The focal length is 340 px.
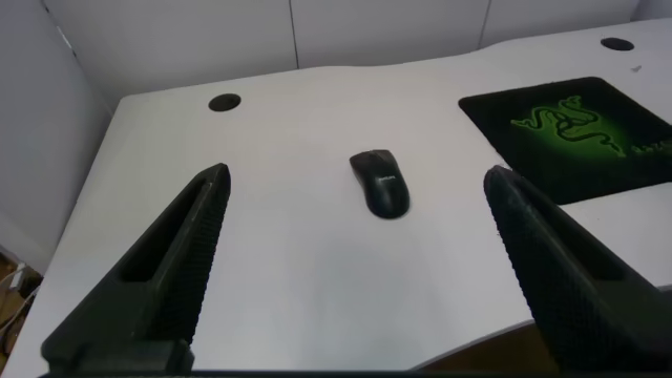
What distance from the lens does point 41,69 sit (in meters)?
0.48

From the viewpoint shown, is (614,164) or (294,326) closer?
(294,326)

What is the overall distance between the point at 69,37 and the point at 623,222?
0.88 m

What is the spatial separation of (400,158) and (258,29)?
390 mm

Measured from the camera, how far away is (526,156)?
0.48m

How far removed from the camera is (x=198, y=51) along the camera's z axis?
655 millimetres

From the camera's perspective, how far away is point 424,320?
328mm

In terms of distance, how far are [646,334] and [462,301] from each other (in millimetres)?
297

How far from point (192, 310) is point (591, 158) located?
0.56 metres

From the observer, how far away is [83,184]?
511mm

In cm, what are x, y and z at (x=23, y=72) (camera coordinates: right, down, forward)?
(-40.2, -15.1, 44.2)

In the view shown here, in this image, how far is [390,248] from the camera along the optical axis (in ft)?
1.27

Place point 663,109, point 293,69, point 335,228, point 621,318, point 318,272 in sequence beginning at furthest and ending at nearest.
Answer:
1. point 293,69
2. point 663,109
3. point 335,228
4. point 318,272
5. point 621,318

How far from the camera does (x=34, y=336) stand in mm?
336

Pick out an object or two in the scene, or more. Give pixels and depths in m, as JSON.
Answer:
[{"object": "mouse", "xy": [380, 181], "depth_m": 0.415}]

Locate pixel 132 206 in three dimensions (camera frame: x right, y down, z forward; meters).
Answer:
(-0.264, 0.025, 0.453)

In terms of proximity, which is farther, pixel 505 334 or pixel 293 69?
pixel 293 69

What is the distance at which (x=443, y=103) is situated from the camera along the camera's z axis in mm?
578
